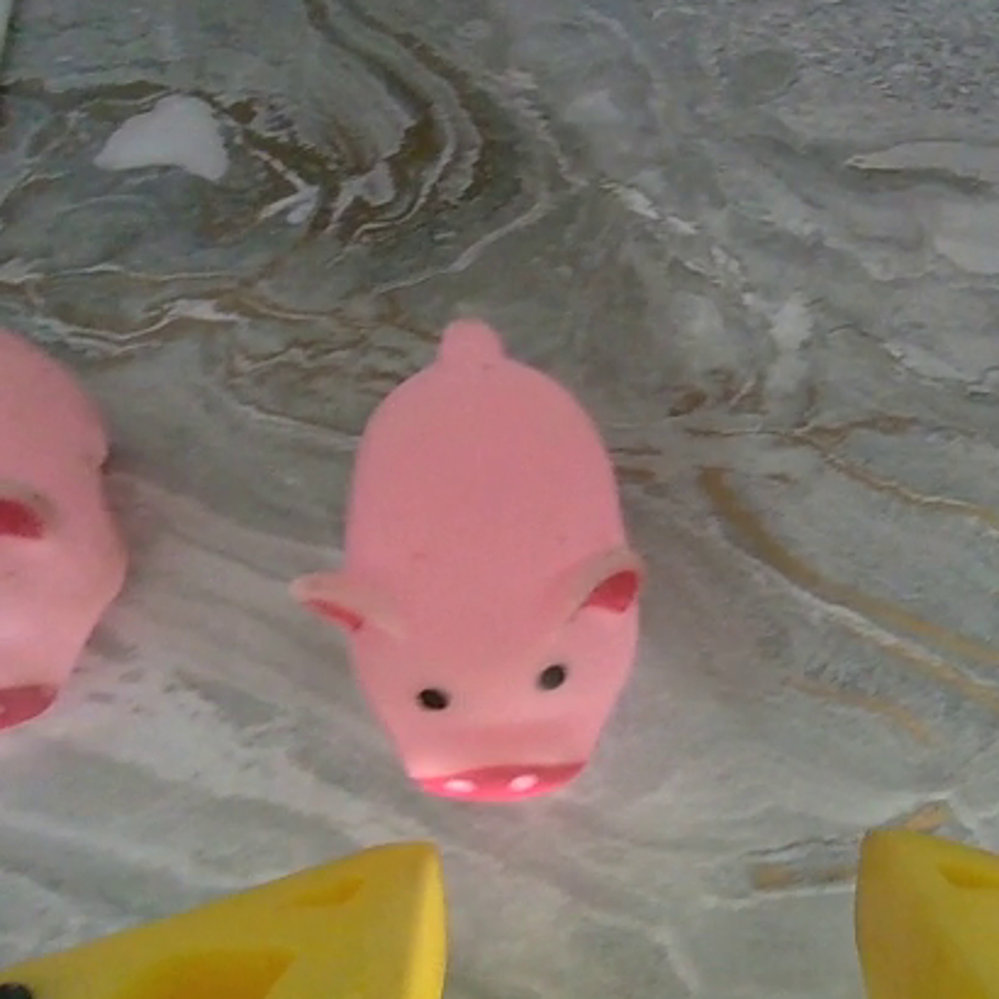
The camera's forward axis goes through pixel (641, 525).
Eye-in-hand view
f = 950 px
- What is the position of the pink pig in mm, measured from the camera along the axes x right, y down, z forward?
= (-15, 5, 90)
